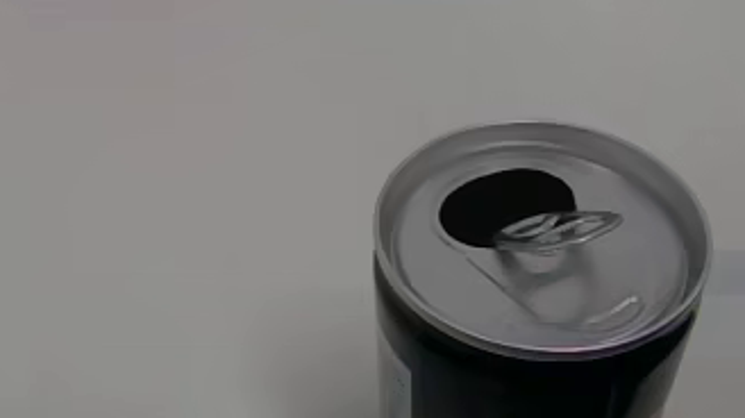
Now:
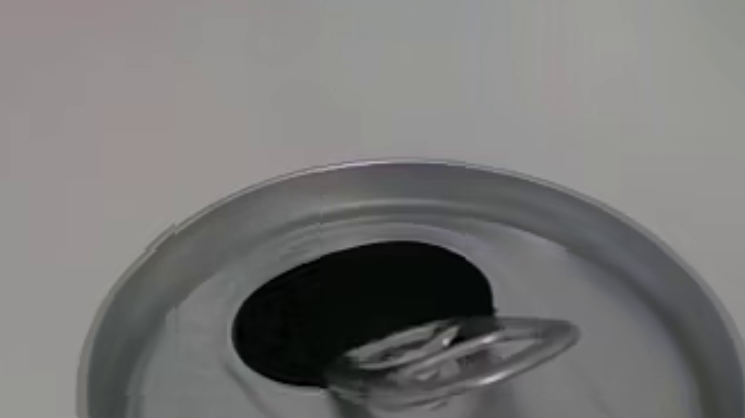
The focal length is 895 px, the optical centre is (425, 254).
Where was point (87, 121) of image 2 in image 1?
[207, 51]
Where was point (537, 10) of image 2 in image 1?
out of view
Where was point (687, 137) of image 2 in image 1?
[700, 55]
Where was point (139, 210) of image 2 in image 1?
[263, 125]
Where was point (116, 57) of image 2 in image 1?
out of view
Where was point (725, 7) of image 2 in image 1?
out of view
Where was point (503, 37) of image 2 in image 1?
out of view
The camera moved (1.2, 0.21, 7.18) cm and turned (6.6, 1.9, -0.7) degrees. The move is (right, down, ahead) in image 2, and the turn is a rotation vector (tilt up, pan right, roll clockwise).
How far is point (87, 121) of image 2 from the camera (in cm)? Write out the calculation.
Same point in image 1: (207, 51)
Lens distortion: small
Without the rotation = (207, 51) rotated by (-6.6, -1.9, 0.7) degrees = (182, 153)
Shift in x = 182 - 87 = 95 px
Pixels from centre = 182 - 425 = -243 px
Depth = (focal length * move right - pixels from centre * move ahead) / shift = (895 * 1.2 - (-243) * 7.18) / 95 = (1074 - (-1744.74)) / 95 = 2818.74 / 95 = 29.7 cm
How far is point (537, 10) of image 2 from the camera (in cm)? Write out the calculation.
Same point in image 1: out of view, so can't triangulate
Estimated depth ≈ 38.1 cm
